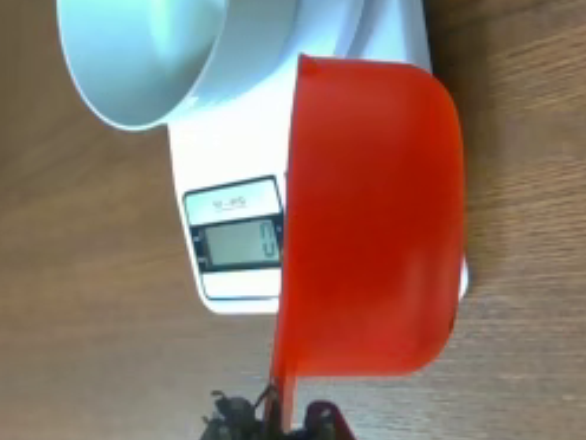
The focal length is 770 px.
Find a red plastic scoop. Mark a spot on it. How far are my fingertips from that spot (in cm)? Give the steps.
Where the fingertips would meet: pixel (289, 439), depth ≈ 9.5 cm
Red plastic scoop: pixel (374, 242), depth ≈ 9.6 cm
Ahead = object depth - fingertip depth = 9.6 - 9.5 = 0.1 cm
Right of the fingertips ≈ 1.1 cm
Down from the fingertips ≈ -2.4 cm
Distance = √(ahead² + right² + down²) = √(0.1² + 1.1² + (-2.4)²) = 2.6 cm
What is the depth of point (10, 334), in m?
0.58
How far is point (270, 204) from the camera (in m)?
0.34
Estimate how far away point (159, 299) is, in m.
0.44
